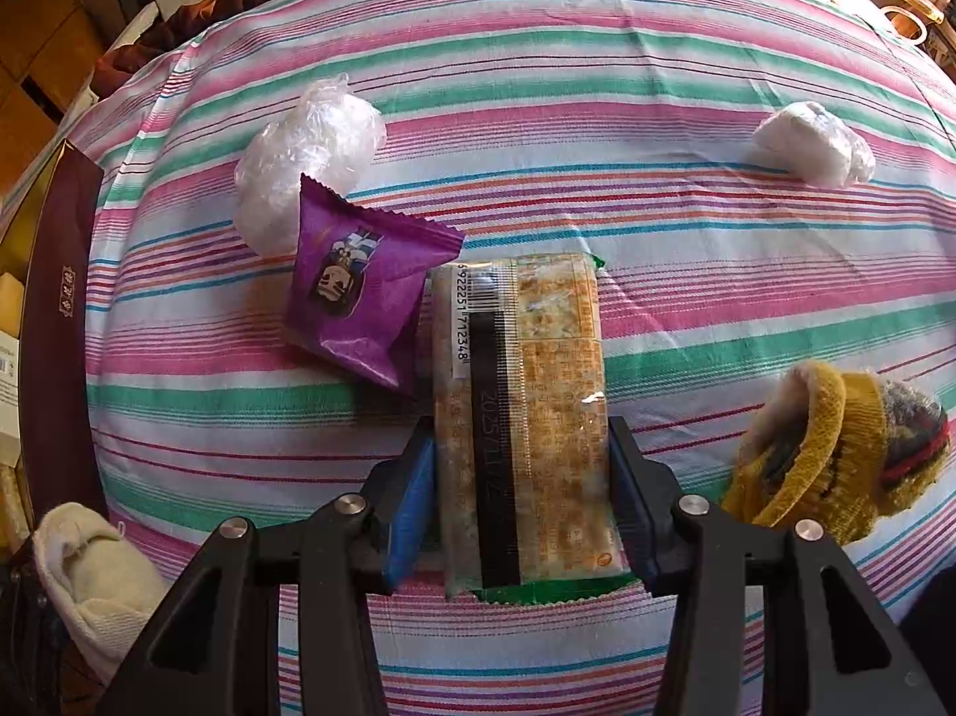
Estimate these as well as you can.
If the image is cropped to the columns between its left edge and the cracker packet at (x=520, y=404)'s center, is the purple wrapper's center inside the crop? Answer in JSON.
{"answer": "yes"}
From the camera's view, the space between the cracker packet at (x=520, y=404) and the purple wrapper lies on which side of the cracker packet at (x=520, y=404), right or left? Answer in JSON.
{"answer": "left"}
